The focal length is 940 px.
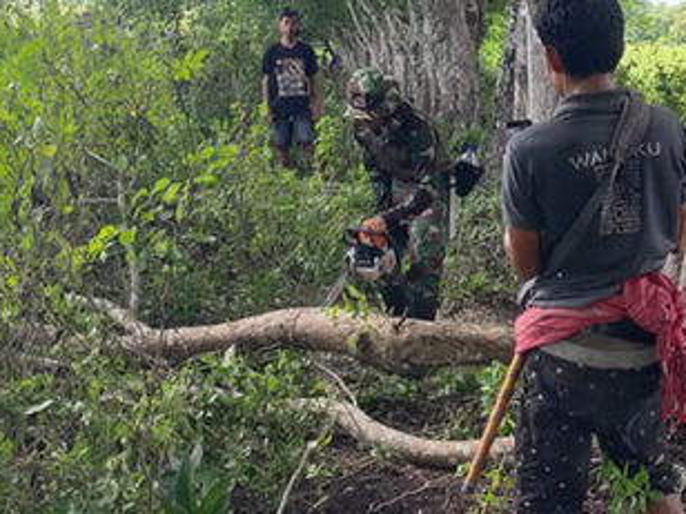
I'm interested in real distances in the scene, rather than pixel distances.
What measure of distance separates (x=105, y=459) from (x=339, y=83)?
54.4ft

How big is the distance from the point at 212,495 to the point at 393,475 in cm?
148

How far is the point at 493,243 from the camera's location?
7.59m

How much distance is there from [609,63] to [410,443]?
2329 millimetres

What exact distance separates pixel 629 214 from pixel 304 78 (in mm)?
7583

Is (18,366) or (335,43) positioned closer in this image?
(18,366)

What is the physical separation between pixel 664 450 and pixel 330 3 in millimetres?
17593

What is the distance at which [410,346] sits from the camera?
4652mm

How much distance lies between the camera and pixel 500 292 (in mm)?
6674

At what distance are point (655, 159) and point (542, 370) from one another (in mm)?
691

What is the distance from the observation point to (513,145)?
8.40ft

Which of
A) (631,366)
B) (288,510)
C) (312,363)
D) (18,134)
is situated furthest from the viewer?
(312,363)

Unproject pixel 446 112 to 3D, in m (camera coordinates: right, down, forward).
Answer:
(1.40, -1.96, 12.64)

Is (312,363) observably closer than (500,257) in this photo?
Yes

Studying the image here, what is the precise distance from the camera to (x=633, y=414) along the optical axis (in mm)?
2714

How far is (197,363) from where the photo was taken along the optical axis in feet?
15.9

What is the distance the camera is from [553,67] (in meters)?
2.62

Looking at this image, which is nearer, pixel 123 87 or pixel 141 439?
pixel 141 439

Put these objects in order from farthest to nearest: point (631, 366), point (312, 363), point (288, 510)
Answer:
point (312, 363) > point (288, 510) > point (631, 366)

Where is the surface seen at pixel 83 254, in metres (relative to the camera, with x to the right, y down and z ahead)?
(-0.87, -0.01, 3.32)

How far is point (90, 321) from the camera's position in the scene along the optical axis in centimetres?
346

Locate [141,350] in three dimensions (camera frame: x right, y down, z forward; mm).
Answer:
(-813, 379, 3985)

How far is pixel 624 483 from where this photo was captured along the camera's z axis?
9.02 feet
